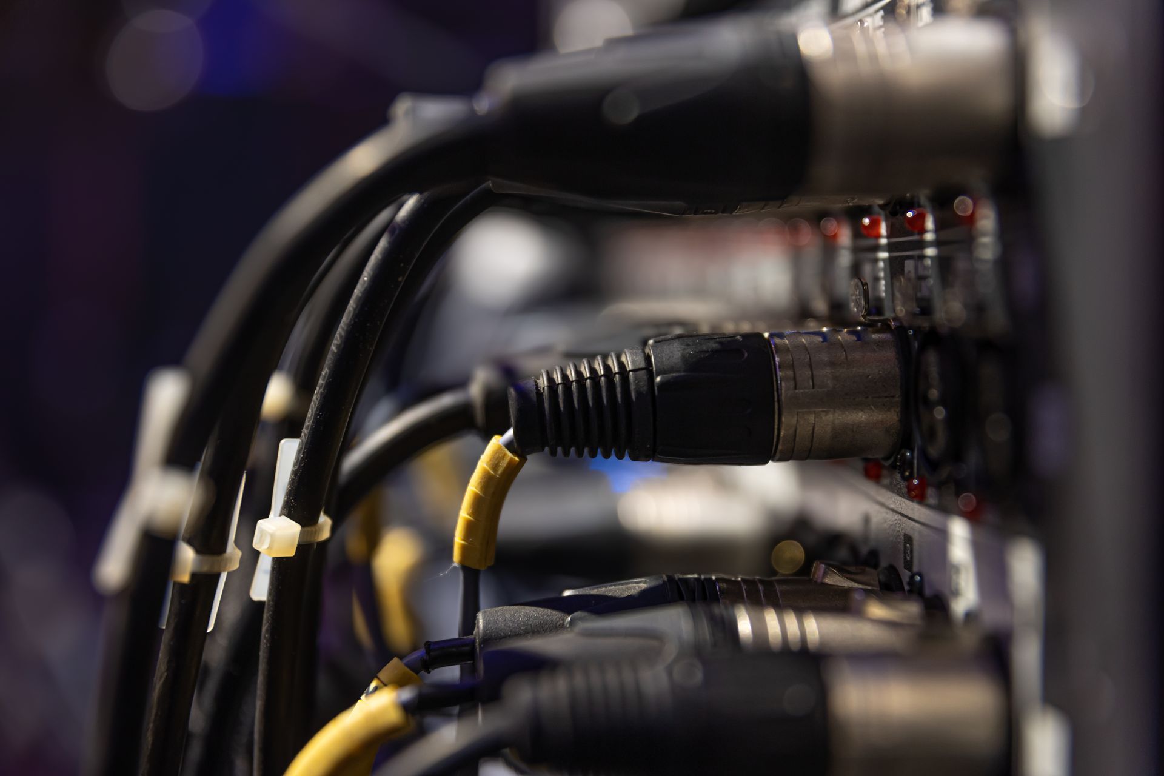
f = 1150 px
Work out how far the black cable seen at (299, 255) is from the camera's viewpoint.
144 mm
Work out how far the cable tie seen at (282, 525) is from the camera's viewpoint.
160 mm
Work out how far the plugged-in connector seen at (723, 398) is from the camera's viewpoint.
153 mm
Work out how far the surface at (1049, 267) is from the camera's viewpoint.
119 mm
Work out how far the surface at (1027, 457) is from the camera's viewpoint.
123 mm
Work out how far the surface at (687, 348) is from the camera's viewpoint.
155 mm
